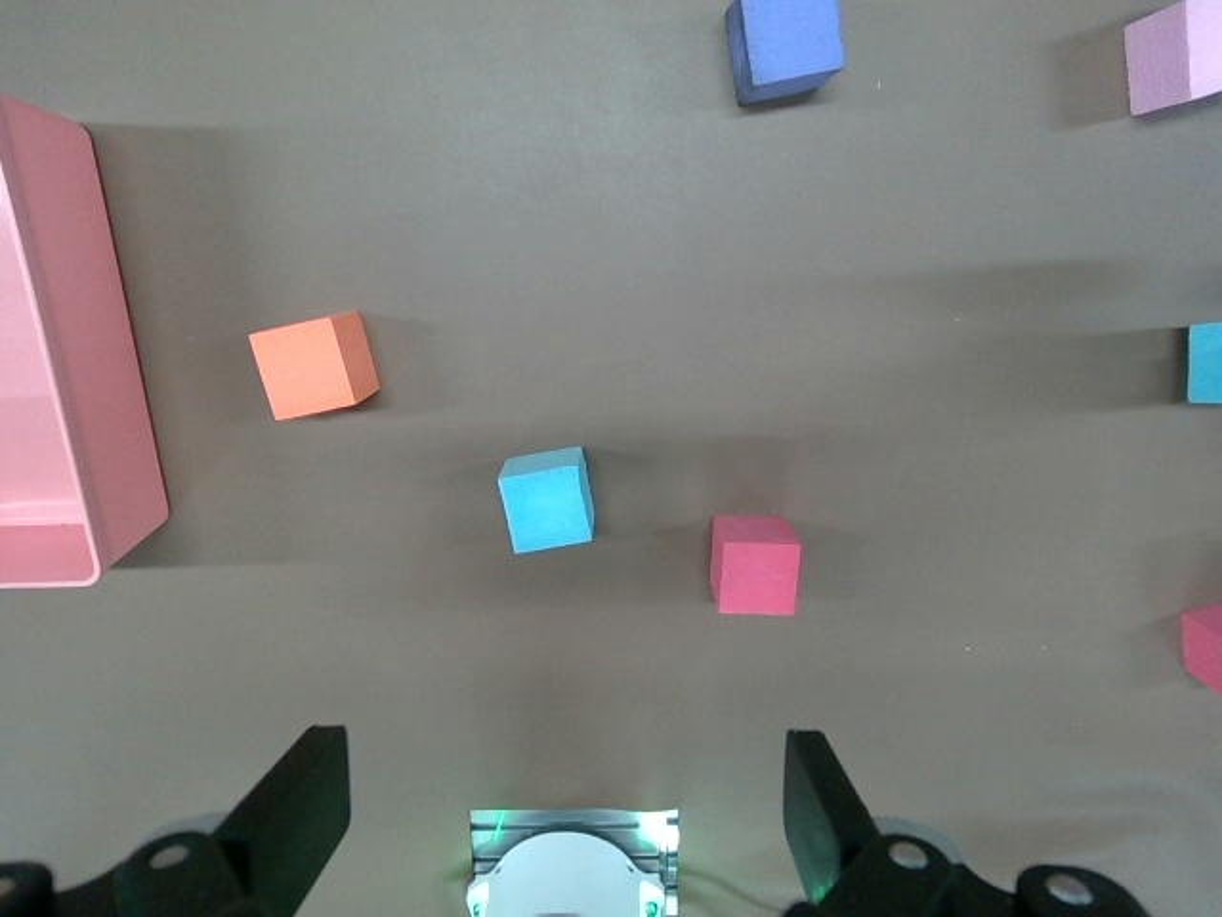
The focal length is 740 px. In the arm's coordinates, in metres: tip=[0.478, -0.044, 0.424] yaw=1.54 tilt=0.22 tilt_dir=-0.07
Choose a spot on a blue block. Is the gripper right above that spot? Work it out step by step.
Blue block: at (545, 486)
Spot straight below the gripper: (607, 378)
Error right in the image ≈ -0.045 m
Error up in the image ≈ -0.066 m
Image right, in the arm's axes = (cos(yaw), sin(yaw)) = (cos(1.54), sin(1.54)) = (0.031, 1.000)
Image up, in the arm's axes = (-sin(yaw), cos(yaw)) = (-1.000, 0.031)
Move = error right × image right + error up × image up = -0.045 × (0.031, 1.000) + (-0.066) × (-1.000, 0.031) = (0.065, -0.047) m
Goal = tip + move = (0.478, -0.044) + (0.065, -0.047) = (0.543, -0.091) m
Distance to move = √(0.065² + (-0.047)²) = 0.080 m
Lined up (within 0.02 m)? 0.080 ≥ 0.02, so no
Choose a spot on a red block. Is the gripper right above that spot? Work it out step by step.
Red block: at (757, 549)
Spot straight below the gripper: (607, 378)
Error right in the image ≈ 0.110 m
Error up in the image ≈ -0.119 m
Image right, in the arm's axes = (cos(yaw), sin(yaw)) = (cos(1.54), sin(1.54)) = (0.031, 1.000)
Image up, in the arm's axes = (-sin(yaw), cos(yaw)) = (-1.000, 0.031)
Move = error right × image right + error up × image up = 0.110 × (0.031, 1.000) + (-0.119) × (-1.000, 0.031) = (0.122, 0.106) m
Goal = tip + move = (0.478, -0.044) + (0.122, 0.106) = (0.600, 0.062) m
Distance to move = √(0.122² + 0.106²) = 0.162 m
Lined up (within 0.02 m)? 0.162 ≥ 0.02, so no
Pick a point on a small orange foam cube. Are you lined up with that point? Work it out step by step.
Small orange foam cube: at (316, 363)
Spot straight below the gripper: (607, 378)
Error right in the image ≈ -0.199 m
Error up in the image ≈ 0.026 m
Image right, in the arm's axes = (cos(yaw), sin(yaw)) = (cos(1.54), sin(1.54)) = (0.031, 1.000)
Image up, in the arm's axes = (-sin(yaw), cos(yaw)) = (-1.000, 0.031)
Move = error right × image right + error up × image up = -0.199 × (0.031, 1.000) + 0.026 × (-1.000, 0.031) = (-0.032, -0.198) m
Goal = tip + move = (0.478, -0.044) + (-0.032, -0.198) = (0.446, -0.242) m
Distance to move = √((-0.032)² + (-0.198)²) = 0.201 m
Lined up (within 0.02 m)? 0.201 ≥ 0.02, so no
